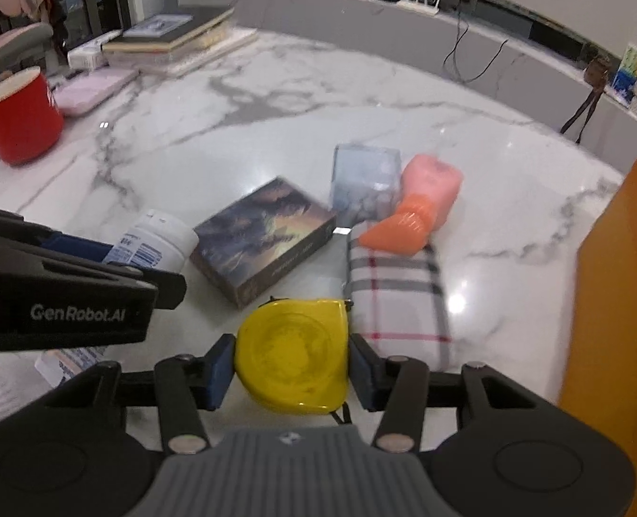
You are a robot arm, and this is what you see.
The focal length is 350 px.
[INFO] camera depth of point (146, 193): 23.5 cm
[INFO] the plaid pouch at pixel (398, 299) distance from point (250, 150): 17.5 cm
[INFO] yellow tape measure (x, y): (293, 356)
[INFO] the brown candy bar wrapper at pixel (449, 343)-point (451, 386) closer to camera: Not in view
